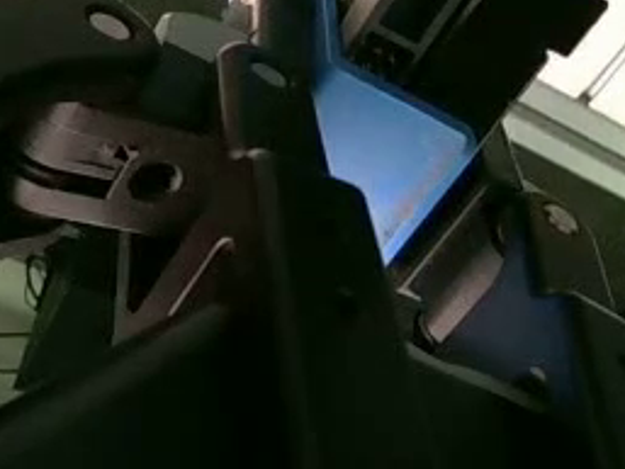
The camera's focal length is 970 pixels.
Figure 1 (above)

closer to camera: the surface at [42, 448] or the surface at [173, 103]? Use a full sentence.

Of the surface at [42, 448] and the surface at [173, 103], the camera is closer to the surface at [42, 448].

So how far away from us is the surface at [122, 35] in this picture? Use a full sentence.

The z-distance from the camera to the surface at [122, 35] is 10.7 centimetres.

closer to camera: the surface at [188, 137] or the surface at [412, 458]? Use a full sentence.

Comparing the surface at [188, 137] and the surface at [412, 458], the smaller distance from the camera belongs to the surface at [412, 458].

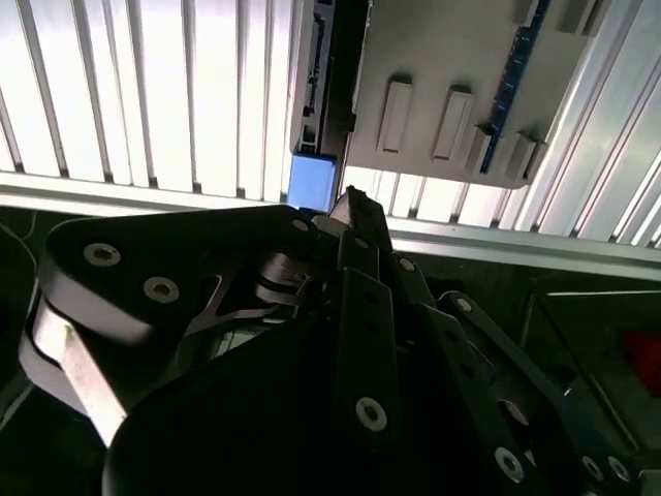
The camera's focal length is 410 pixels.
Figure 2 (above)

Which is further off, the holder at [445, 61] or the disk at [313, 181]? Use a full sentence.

In this photo, of the holder at [445, 61] and the disk at [313, 181], the more distant one is the holder.

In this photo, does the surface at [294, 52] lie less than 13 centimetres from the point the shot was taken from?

nope

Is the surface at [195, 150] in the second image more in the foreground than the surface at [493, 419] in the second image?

nope

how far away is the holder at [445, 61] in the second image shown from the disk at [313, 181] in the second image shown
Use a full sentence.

The segment joining the disk at [313, 181] in the second image shown and the holder at [445, 61] in the second image shown has a length of 17.7 centimetres.

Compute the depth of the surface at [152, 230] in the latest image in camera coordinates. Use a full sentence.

The image puts the surface at [152, 230] in the latest image at a depth of 8.6 centimetres.

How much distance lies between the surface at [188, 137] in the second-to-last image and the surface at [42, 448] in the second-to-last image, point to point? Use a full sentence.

The estimated distance from the surface at [42, 448] in the second-to-last image to the surface at [188, 137] in the second-to-last image is 4.8 centimetres.

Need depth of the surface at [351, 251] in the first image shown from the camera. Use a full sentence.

From where the picture was taken, the surface at [351, 251] in the first image shown is about 9.1 centimetres away.

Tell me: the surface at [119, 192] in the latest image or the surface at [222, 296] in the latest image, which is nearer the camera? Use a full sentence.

Of the surface at [222, 296] in the latest image and the surface at [119, 192] in the latest image, the one nearer the lens is the surface at [222, 296] in the latest image.

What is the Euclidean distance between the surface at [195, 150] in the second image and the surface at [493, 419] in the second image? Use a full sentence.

Taking depth into account, the surface at [195, 150] in the second image and the surface at [493, 419] in the second image are 33.4 centimetres apart.

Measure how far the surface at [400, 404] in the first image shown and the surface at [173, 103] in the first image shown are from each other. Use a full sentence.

The 3D distance between the surface at [400, 404] in the first image shown and the surface at [173, 103] in the first image shown comes to 4.8 centimetres.

